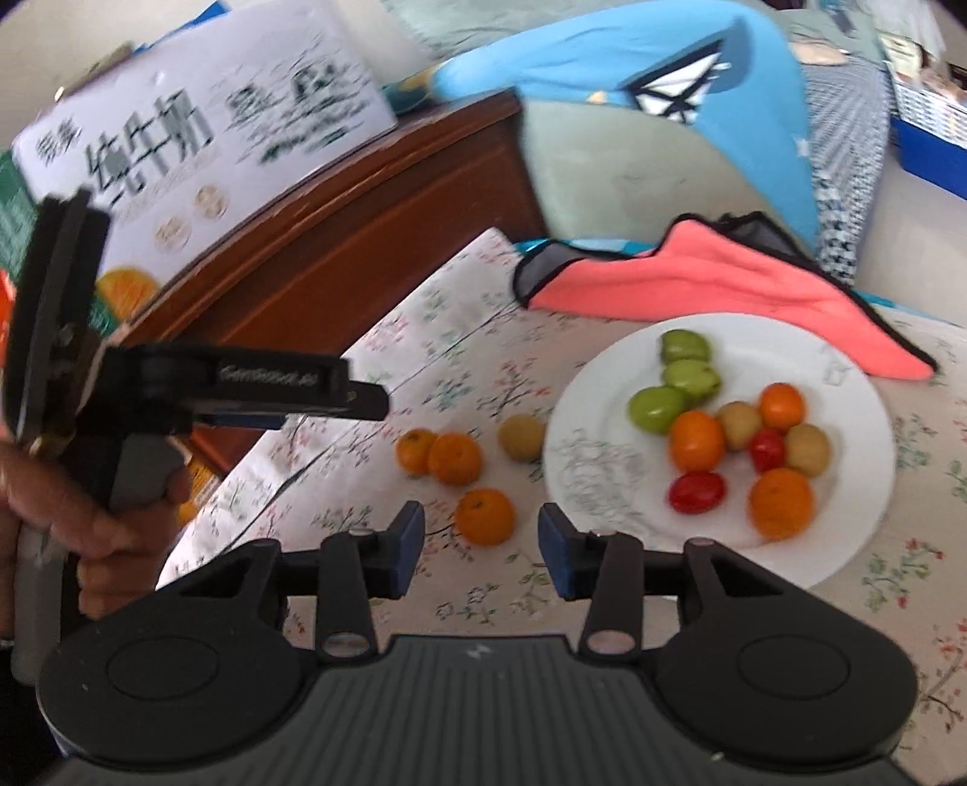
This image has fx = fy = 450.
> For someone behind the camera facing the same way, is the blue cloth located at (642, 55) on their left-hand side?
No.
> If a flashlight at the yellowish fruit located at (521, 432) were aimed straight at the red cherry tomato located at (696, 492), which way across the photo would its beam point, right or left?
Right.
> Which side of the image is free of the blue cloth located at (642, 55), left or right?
Left.
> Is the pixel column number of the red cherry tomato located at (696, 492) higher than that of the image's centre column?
Yes.
